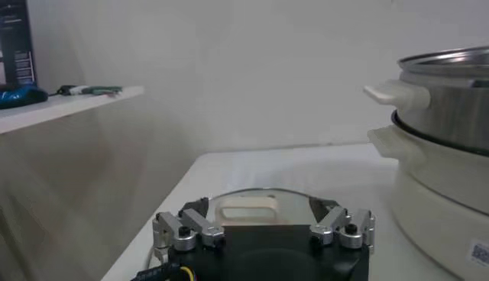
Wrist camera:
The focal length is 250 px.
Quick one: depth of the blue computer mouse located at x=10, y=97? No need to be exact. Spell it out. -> Forty centimetres
